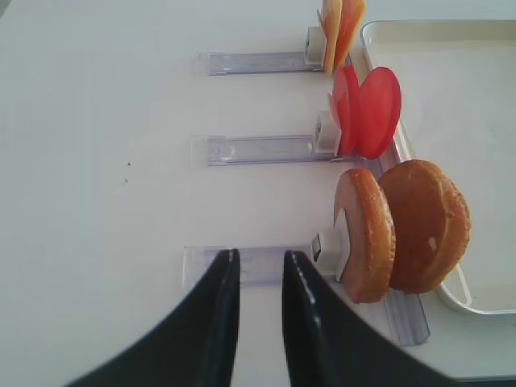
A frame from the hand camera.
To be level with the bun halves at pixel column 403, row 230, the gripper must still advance 6 inches.
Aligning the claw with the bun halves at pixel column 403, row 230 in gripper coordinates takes 4 inches right and 3 inches down.
